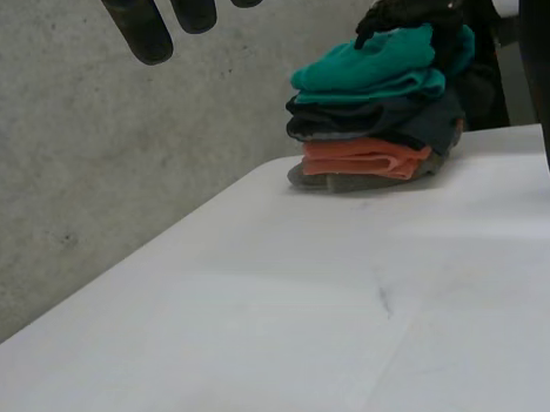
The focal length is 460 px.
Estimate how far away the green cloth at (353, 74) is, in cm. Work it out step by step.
Physical span ≈ 19.5 cm
Edges: (293, 85), (432, 61)
Span in pixels = √((432 - 293)² + (85 - 61)²) = 141 px
Depth = focal length · physical span / span in pixels = 460 · 19.5 / 141 = 63.6 cm
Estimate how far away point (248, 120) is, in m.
0.994
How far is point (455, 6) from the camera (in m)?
0.569
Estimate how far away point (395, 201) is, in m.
0.598
